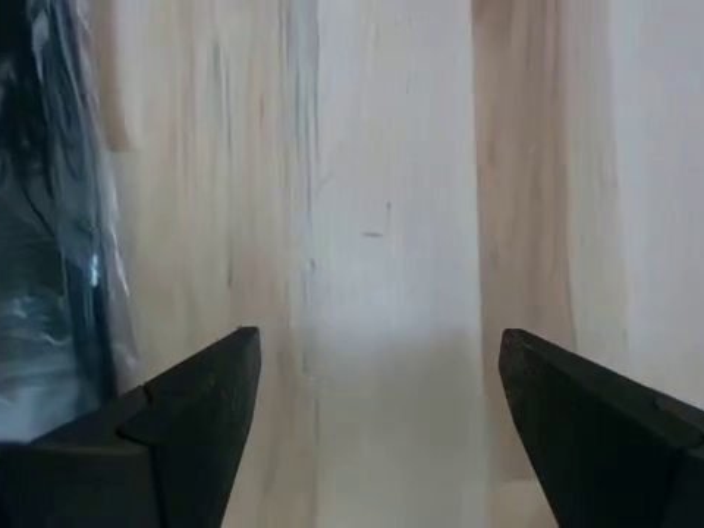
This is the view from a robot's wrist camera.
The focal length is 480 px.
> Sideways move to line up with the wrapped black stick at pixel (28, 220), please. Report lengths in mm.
left by 84
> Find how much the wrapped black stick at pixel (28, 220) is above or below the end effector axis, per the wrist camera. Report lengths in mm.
up by 26
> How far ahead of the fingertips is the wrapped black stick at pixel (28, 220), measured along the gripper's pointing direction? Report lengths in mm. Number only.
14
